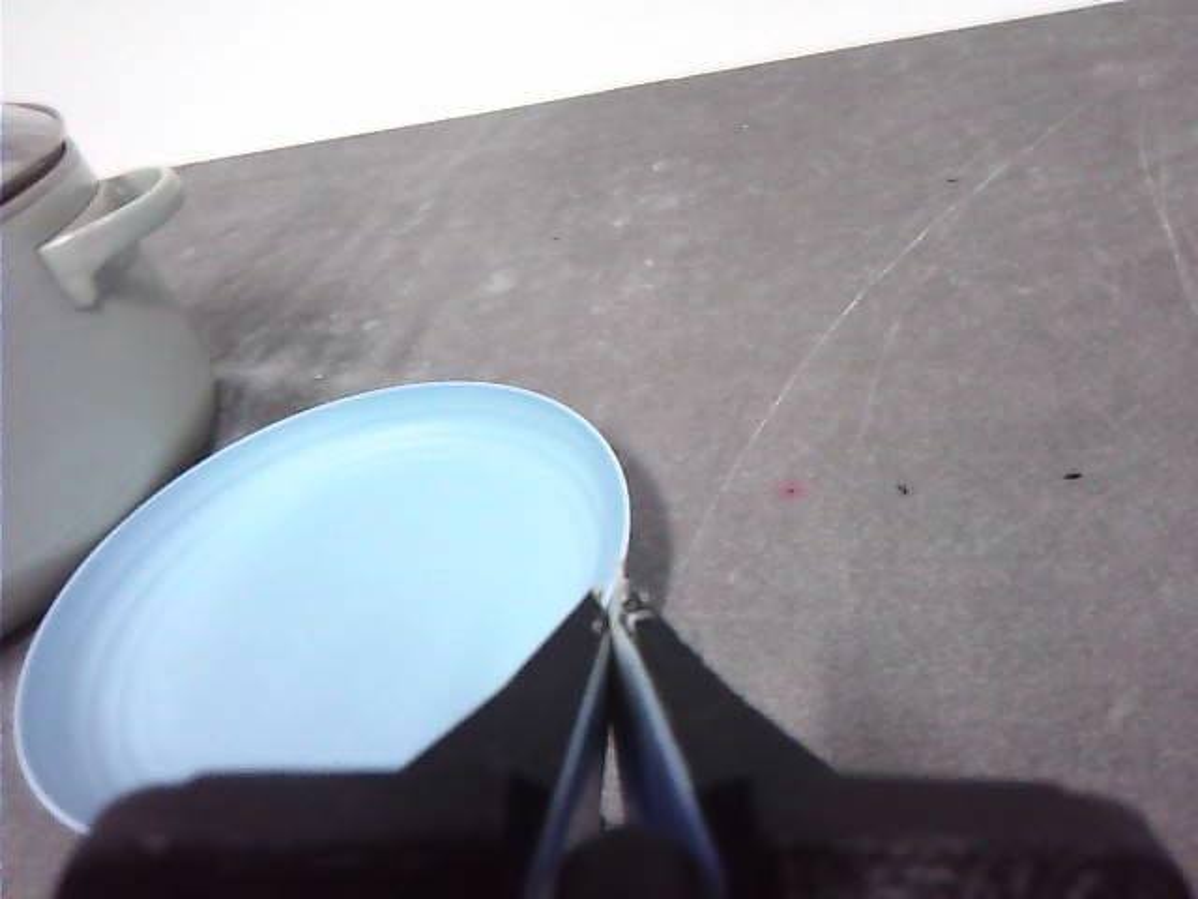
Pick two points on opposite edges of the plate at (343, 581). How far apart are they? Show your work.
Actual size ~ 19.8 cm
Opposite edges: (18, 701), (627, 497)
Size in pixels = sqrt((627 - 18)**2 + (701 - 497)**2) = 642 px
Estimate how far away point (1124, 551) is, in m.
0.249
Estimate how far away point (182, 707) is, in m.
0.268
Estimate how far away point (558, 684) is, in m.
0.096
